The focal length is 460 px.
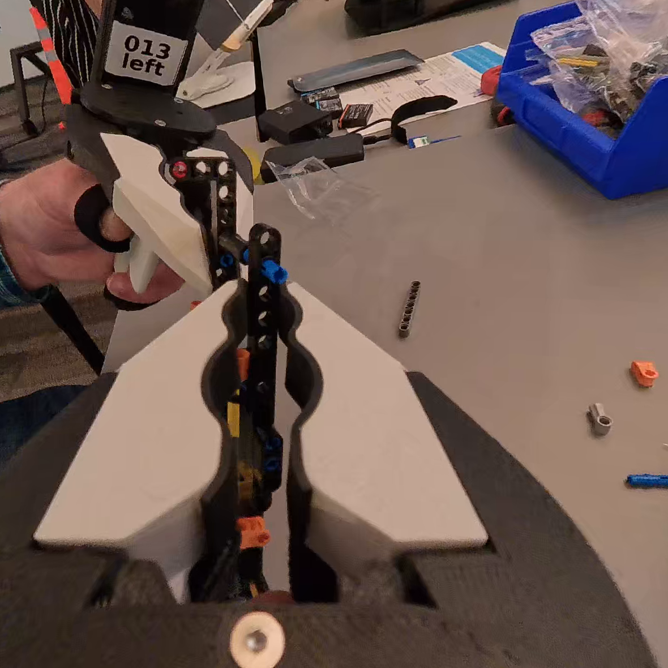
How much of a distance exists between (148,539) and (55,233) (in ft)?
0.839

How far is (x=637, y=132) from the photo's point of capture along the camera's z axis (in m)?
0.376

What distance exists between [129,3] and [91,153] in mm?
84

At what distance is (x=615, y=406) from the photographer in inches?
11.68

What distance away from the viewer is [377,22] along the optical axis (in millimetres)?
963

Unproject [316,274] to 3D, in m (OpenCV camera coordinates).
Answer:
(-0.020, -0.055, 0.419)

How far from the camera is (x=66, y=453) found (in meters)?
0.070

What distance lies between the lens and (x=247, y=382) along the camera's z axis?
135 mm

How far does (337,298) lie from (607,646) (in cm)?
34.0

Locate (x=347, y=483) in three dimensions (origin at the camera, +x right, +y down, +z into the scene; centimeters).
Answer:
(0.1, 2.3, 7.3)

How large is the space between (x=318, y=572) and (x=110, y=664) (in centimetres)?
21.7

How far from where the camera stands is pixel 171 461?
0.236ft

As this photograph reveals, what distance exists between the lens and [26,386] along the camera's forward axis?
1333mm

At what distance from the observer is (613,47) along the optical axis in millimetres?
427

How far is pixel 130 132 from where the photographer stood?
0.210m

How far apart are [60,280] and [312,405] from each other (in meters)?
0.270

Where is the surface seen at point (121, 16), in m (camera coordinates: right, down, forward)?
(-0.105, -0.156, 0.208)
